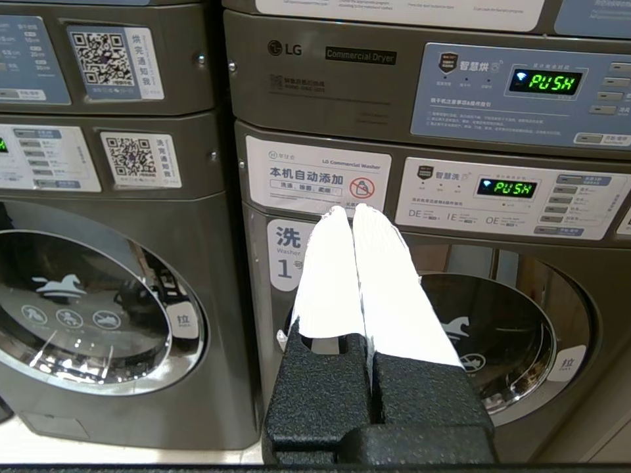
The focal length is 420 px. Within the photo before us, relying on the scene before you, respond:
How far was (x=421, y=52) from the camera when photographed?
45.8 cm

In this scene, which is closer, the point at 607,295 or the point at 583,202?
the point at 583,202

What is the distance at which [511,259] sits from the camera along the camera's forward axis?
63.7cm

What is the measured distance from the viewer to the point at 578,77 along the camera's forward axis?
455 mm

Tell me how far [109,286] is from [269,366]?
35.8cm

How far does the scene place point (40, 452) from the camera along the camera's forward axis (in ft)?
3.956

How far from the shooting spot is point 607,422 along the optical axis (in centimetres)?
94.9

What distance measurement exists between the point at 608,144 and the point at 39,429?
1474 mm

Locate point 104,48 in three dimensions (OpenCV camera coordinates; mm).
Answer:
(-257, -230, 520)

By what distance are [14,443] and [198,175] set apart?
1143mm

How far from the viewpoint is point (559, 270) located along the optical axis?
646mm

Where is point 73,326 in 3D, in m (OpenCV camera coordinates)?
(-0.507, 0.188, 0.895)

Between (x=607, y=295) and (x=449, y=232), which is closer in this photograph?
(x=449, y=232)

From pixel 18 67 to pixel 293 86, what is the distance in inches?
13.73

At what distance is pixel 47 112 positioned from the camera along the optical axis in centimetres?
57.3

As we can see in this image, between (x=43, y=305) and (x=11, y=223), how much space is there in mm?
218

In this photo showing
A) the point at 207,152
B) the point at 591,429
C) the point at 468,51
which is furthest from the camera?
the point at 591,429

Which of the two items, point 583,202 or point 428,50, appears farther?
point 583,202

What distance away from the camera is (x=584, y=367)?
81.3 centimetres

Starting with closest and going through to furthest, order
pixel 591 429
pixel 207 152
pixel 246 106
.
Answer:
pixel 246 106 → pixel 207 152 → pixel 591 429

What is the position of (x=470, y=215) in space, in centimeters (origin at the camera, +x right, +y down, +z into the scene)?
(21.1, -2.9, 58.3)

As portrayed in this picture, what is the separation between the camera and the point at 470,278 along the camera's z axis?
2.232 ft

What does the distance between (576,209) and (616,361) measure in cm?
48.3
